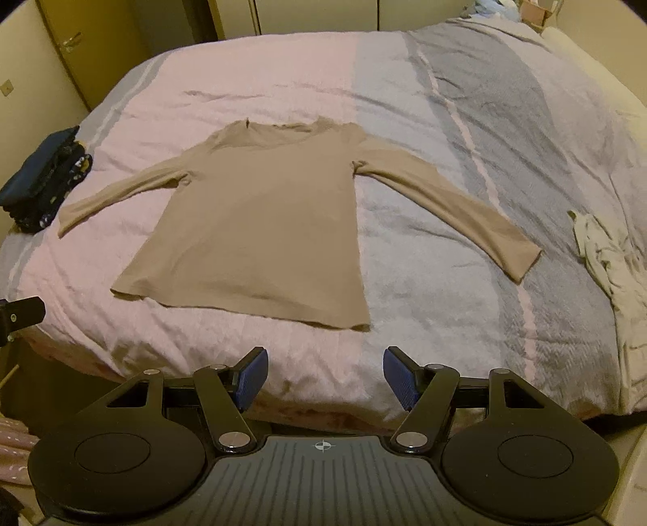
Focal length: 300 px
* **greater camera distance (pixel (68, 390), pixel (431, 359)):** Pixel (68, 390).
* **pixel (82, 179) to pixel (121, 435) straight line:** 106.9 cm.
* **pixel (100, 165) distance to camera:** 74.6 cm.
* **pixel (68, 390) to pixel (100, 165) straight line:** 106.4 cm.
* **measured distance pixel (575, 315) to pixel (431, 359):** 27.5 cm.
